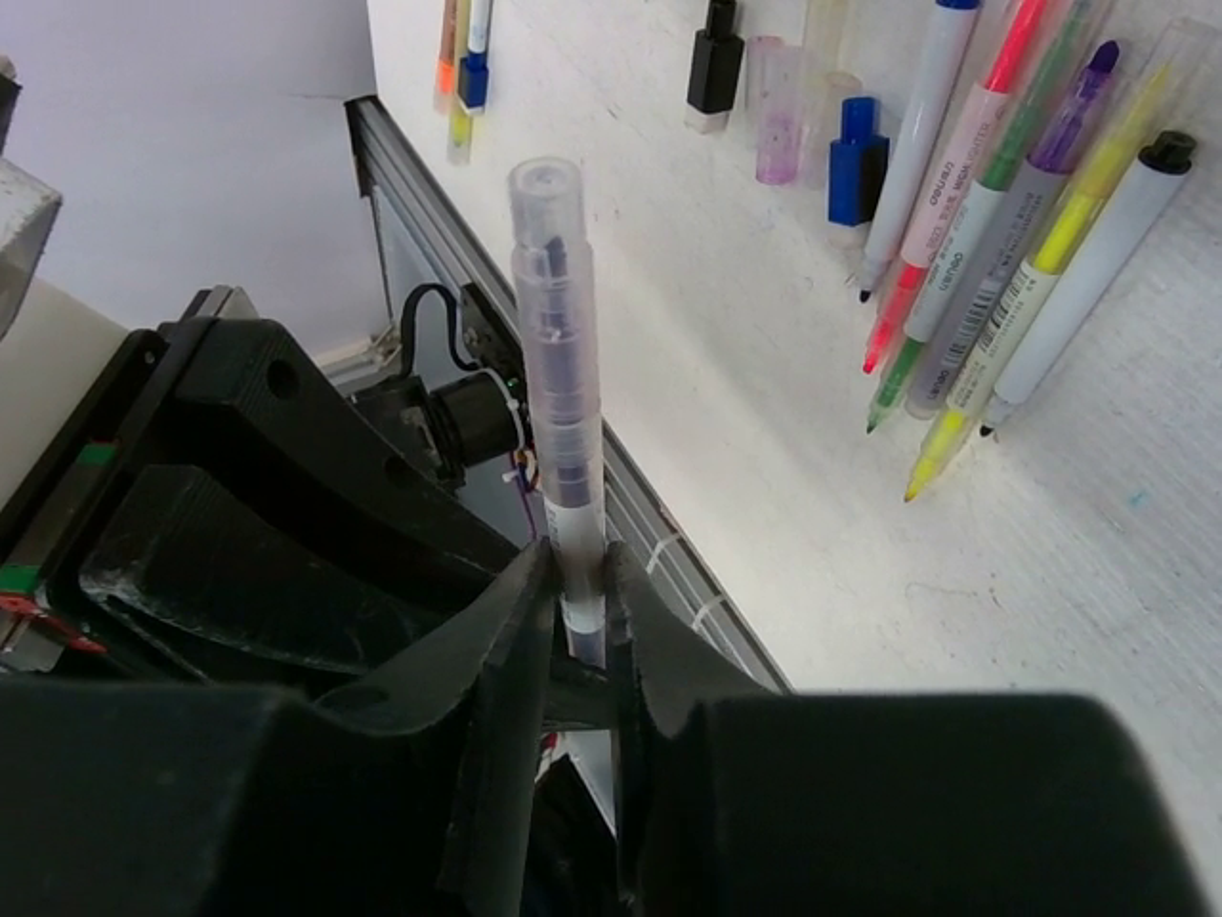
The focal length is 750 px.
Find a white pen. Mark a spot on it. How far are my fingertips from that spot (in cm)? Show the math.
Where the fingertips would meet: at (579, 553), depth ≈ 14.9 cm
White pen: at (1159, 167), depth ≈ 15.0 cm
Forward = object depth - fingertip depth = 15.0 - 14.9 = 0.1 cm
Right of the fingertips ≈ 11.7 cm
Down from the fingertips ≈ -7.8 cm
Straight-line distance = sqrt(forward^2 + right^2 + down^2) = sqrt(0.1^2 + 11.7^2 + (-7.8)^2) = 14.1 cm
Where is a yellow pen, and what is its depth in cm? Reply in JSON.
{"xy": [1186, 42], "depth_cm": 14.4}
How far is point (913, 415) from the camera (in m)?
0.228
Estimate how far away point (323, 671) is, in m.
0.138
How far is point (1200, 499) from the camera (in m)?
0.174
